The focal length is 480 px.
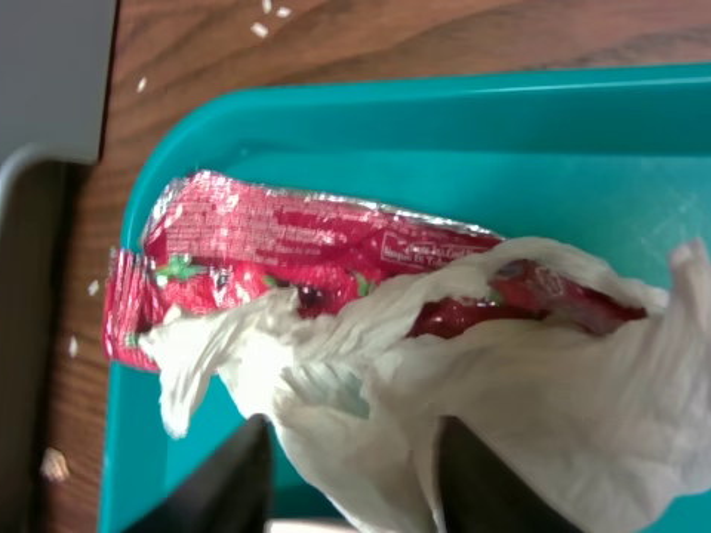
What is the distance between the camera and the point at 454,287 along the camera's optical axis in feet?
0.29

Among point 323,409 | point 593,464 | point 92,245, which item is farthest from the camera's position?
point 92,245

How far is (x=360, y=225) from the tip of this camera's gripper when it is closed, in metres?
0.05

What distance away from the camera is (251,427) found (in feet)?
0.28

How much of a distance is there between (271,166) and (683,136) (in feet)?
0.36

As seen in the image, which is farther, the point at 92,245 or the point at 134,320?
the point at 92,245

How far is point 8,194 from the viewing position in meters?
0.16

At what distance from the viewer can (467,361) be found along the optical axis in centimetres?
8.9

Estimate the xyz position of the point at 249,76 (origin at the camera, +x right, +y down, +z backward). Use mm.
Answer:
(-36, -65, -162)

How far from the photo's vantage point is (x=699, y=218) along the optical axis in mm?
112

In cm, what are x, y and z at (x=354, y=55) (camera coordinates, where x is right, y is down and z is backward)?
(0.0, -6.5, -14.8)

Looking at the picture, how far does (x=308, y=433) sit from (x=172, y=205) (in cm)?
7.5

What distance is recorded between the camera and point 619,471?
0.254 ft

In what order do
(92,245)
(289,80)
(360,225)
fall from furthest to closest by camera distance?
(92,245) → (289,80) → (360,225)

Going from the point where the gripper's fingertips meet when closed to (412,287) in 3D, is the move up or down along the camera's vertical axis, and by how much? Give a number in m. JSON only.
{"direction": "up", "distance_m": 0.030}

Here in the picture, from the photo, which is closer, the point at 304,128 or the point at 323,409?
the point at 323,409

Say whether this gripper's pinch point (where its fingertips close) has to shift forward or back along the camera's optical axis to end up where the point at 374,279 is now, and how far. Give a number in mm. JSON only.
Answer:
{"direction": "forward", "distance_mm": 29}

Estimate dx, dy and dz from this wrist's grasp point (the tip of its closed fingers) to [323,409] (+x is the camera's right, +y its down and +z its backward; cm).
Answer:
(-0.6, -0.5, -0.5)

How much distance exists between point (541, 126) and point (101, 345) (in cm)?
17.2

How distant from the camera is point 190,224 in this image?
0.437 ft

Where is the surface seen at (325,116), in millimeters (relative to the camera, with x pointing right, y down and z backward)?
(-9, -42, -135)

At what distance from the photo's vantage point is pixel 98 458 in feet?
0.60

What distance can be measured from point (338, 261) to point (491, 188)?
45mm

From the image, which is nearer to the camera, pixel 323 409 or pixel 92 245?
pixel 323 409

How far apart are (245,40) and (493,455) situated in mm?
151

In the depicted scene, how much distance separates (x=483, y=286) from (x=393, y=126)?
6.1 cm

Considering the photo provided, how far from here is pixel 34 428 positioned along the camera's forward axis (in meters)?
0.19
